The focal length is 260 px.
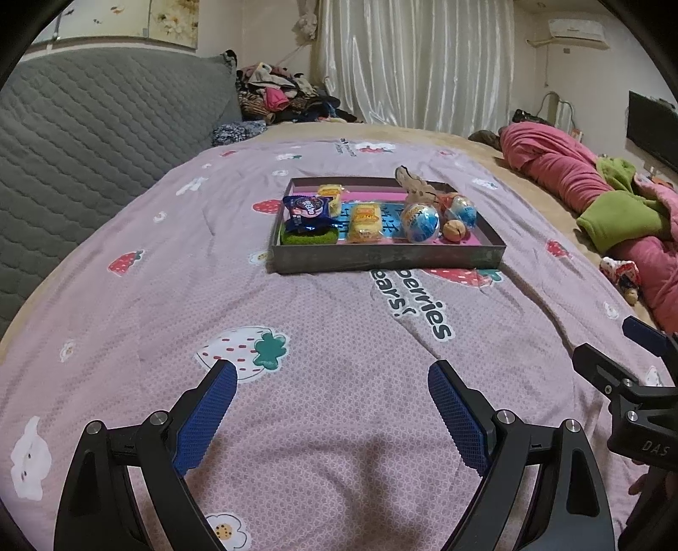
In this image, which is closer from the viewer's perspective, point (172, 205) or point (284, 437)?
point (284, 437)

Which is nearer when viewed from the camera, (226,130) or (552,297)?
(552,297)

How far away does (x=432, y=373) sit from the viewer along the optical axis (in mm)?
111

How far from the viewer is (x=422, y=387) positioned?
0.18 metres

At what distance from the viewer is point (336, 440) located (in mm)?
149

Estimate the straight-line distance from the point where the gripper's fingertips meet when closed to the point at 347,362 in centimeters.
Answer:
7.4

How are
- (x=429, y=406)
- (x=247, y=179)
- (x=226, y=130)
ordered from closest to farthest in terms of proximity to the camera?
(x=429, y=406)
(x=247, y=179)
(x=226, y=130)

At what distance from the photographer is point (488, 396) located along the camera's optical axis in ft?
0.54

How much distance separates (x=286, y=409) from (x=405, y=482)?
9.4cm

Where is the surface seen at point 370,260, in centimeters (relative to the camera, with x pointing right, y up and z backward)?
(4.0, 3.4, -29.8)

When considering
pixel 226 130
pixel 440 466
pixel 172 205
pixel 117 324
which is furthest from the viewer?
pixel 226 130

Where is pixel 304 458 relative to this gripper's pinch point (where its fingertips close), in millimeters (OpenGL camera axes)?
(-19, -70, -8)

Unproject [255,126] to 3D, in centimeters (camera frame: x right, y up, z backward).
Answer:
(-42.1, 86.9, -114.9)

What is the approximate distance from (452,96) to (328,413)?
3053 mm

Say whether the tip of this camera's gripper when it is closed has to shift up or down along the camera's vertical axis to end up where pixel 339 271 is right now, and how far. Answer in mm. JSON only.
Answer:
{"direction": "up", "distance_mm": 56}

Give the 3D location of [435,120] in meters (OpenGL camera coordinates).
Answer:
(1.054, 1.774, -2.172)

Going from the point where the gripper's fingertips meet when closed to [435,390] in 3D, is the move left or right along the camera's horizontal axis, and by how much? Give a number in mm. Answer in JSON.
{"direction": "right", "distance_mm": 45}

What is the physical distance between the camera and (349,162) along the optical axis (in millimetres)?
586

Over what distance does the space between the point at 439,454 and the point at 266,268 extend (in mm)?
253

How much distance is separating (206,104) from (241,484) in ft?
4.60

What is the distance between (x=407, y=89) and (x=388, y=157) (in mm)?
2125

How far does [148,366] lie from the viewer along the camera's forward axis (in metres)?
0.18

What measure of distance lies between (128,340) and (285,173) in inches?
18.34

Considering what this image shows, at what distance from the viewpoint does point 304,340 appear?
21.8 centimetres

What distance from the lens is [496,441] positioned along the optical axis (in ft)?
0.20

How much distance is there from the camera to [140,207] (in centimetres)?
42.9

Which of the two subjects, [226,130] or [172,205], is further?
[226,130]
